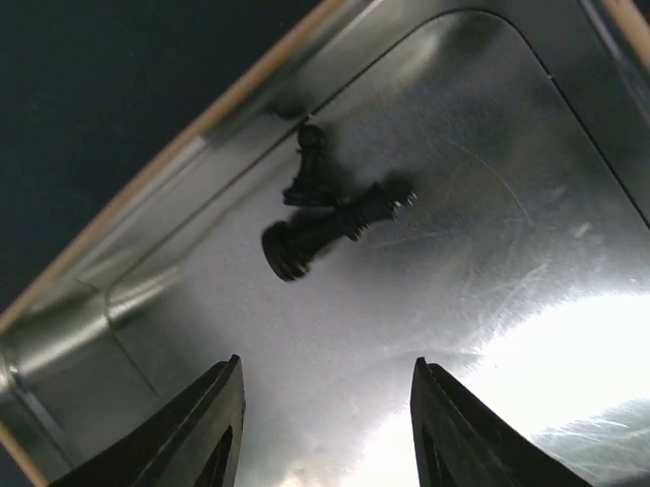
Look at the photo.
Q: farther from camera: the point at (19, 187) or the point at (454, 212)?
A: point at (19, 187)
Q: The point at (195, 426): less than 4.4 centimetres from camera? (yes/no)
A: no
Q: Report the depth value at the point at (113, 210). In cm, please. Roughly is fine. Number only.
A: 9
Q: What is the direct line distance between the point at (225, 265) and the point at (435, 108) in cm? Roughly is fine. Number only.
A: 9
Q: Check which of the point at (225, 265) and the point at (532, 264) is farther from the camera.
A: point at (225, 265)
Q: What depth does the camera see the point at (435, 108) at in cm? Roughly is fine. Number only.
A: 11
